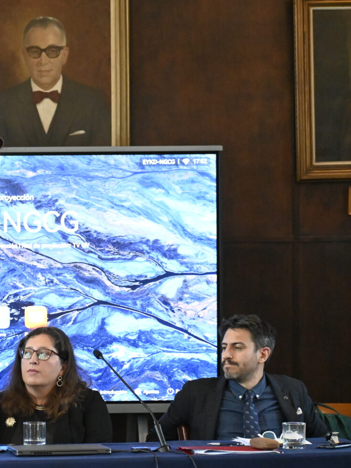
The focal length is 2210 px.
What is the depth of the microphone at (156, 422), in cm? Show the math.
Edges: (97, 349), (169, 451)
Actual span across the line of sight: about 44.7 cm
Span in the image = sqrt((169 - 97)^2 + (451 - 349)^2) = 125 px
Distance = focal length * actual span / span in the image = 2210 * 44.7 / 125 = 790.3 cm
